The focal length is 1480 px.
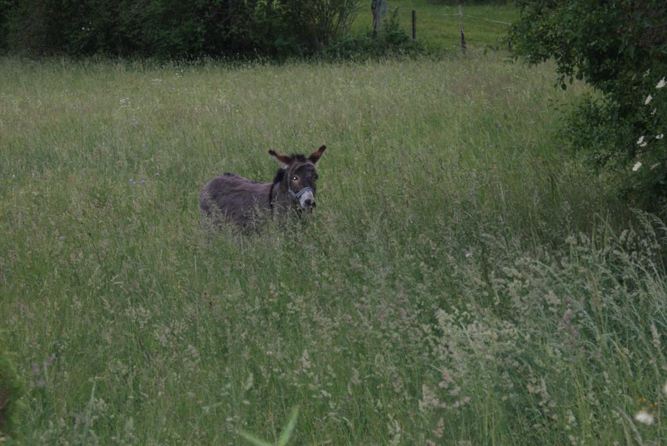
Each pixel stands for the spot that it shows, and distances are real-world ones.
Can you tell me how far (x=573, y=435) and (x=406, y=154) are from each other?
12.2 meters

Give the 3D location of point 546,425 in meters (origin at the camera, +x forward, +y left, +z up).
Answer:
(6.20, -0.89, -0.85)

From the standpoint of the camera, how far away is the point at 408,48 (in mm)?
50500

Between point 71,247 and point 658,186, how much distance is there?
5.81 meters

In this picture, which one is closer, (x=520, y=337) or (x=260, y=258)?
(x=520, y=337)

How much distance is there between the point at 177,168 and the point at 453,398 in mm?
13183

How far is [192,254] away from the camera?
13.2 metres

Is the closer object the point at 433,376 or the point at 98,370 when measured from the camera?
the point at 433,376

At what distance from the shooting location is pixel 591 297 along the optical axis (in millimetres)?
8484

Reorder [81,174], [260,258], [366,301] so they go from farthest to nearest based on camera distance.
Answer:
[81,174], [260,258], [366,301]

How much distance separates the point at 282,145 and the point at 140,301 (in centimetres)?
938

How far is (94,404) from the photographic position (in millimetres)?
7770

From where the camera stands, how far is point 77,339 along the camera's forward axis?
9.90m

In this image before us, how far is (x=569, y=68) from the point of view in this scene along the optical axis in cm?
1287

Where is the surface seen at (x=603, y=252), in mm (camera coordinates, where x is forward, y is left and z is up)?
(7746, -1410, -157)

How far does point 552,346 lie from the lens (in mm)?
7145

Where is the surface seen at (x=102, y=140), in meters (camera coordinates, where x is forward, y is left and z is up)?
(23.87, 3.72, 1.32)

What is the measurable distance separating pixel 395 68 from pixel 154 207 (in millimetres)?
18415

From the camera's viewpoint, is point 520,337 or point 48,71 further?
point 48,71

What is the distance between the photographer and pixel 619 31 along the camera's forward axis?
10.2m

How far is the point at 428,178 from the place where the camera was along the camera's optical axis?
15234mm

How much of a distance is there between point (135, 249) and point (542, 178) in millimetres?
4146

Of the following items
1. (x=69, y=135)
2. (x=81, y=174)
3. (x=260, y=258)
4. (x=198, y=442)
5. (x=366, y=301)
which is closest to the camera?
(x=198, y=442)
